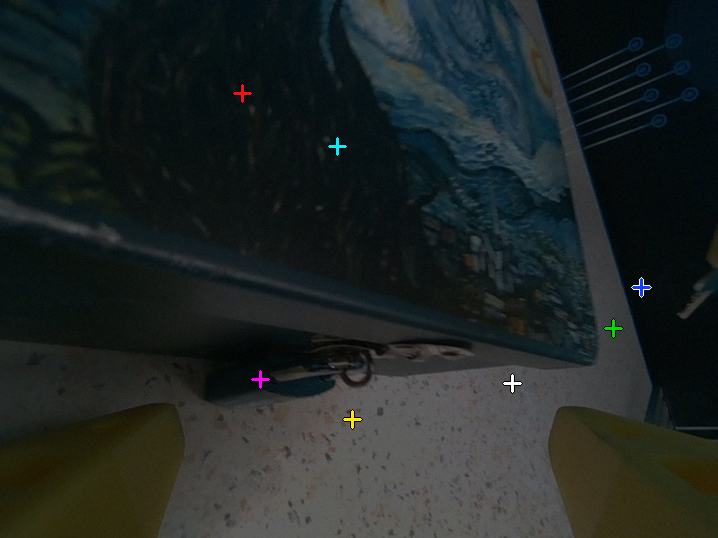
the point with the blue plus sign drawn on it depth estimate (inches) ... 25
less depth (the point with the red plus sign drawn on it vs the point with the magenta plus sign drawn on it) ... point with the red plus sign drawn on it
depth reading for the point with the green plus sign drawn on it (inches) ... 19
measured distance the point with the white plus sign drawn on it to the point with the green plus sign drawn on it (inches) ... 12
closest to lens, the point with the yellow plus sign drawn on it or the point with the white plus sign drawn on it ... point with the yellow plus sign drawn on it
